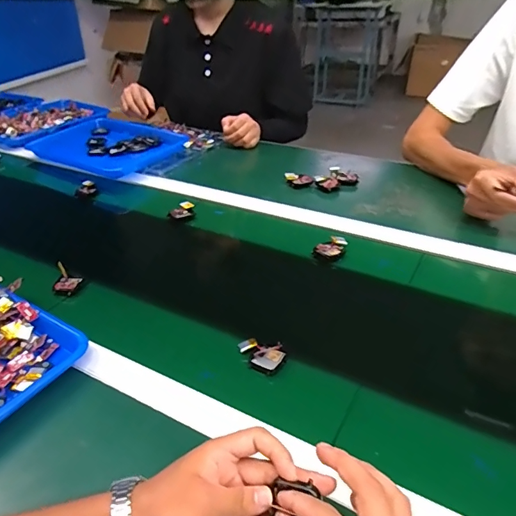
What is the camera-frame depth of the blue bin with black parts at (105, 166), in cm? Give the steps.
Edges: (27, 148), (188, 140)
True span across the view ≈ 39.0 cm
Span in pixels = √((188 − 27)² + (148 − 140)²) = 161 px
Focal length ≈ 450 px
Depth = focal length × true span ÷ span in pixels = 450 × 39.0 ÷ 161 = 109.0 cm
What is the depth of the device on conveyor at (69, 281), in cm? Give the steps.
Edges: (62, 262), (56, 294)
True span across the view ≈ 4.8 cm
Span in pixels = √((62 − 56)² + (294 − 262)²) = 33 px
Depth = focal length × true span ÷ span in pixels = 450 × 4.8 ÷ 33 = 65.5 cm
